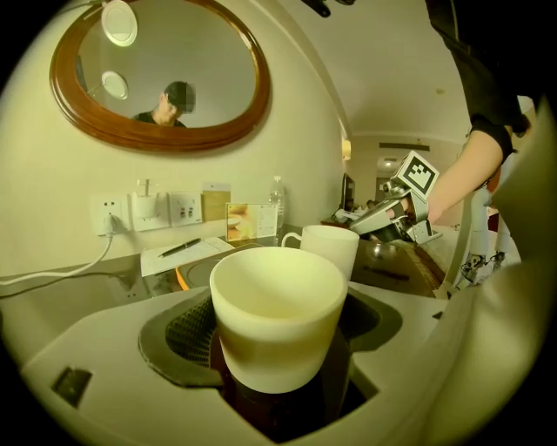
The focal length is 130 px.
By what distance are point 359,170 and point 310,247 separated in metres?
3.949

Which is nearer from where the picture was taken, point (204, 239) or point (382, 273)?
point (382, 273)

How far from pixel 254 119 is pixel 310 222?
0.815 meters

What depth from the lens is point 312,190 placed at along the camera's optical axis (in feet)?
3.281

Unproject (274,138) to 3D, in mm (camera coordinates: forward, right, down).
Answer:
(572, -3, -394)

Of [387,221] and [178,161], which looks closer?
[387,221]

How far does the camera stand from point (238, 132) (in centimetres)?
38.5

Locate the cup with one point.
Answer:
(277, 313)

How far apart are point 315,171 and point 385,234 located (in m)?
0.915

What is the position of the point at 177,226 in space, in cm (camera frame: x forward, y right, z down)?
(30.4, -25.9, 1.7)

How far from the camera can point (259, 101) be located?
1.430 feet

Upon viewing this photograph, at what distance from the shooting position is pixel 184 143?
0.870 feet

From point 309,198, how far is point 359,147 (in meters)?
3.458

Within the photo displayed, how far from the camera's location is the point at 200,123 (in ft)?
0.962

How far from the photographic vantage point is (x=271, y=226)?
0.445 meters

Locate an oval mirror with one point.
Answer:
(157, 78)

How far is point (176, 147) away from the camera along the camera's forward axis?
0.253 m

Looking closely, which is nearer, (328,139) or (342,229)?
(342,229)

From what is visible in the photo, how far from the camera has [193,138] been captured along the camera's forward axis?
0.924ft
